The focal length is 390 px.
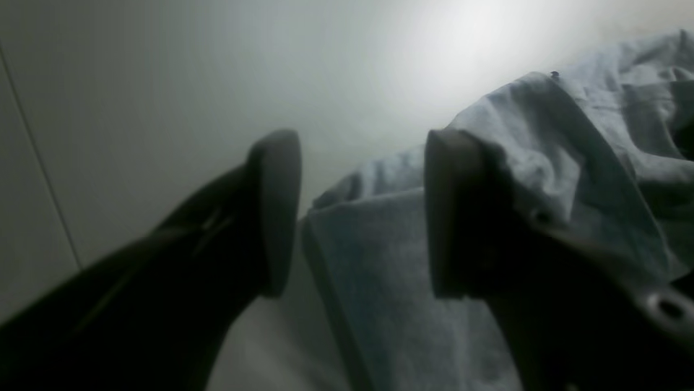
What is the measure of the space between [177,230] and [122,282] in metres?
0.015

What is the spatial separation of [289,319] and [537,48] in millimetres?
326

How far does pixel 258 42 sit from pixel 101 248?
0.159 metres

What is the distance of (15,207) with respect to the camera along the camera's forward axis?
210 millimetres

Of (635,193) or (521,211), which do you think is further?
(635,193)

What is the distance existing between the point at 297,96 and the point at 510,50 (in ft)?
0.685

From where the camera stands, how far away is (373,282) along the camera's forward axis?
9.55 inches

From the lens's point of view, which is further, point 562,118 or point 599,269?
point 562,118

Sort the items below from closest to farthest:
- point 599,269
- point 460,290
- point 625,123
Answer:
point 599,269 → point 460,290 → point 625,123

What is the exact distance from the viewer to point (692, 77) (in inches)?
14.96

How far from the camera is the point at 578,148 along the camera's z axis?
0.301 metres

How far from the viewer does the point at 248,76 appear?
0.861 ft

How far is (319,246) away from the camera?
0.247 metres

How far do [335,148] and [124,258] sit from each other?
207 mm

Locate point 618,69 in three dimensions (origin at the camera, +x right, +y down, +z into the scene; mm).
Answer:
(285, -132, 384)

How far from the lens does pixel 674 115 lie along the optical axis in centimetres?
36.1

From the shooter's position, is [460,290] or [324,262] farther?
[324,262]

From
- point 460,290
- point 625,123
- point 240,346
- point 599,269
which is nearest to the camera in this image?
point 599,269

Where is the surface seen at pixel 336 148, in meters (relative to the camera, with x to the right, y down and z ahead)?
(-0.006, -0.032, 0.270)

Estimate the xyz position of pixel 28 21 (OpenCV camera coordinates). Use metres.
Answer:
(-0.180, -0.099, 0.228)

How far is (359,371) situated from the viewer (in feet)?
0.778

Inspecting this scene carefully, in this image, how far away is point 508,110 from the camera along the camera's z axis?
307mm
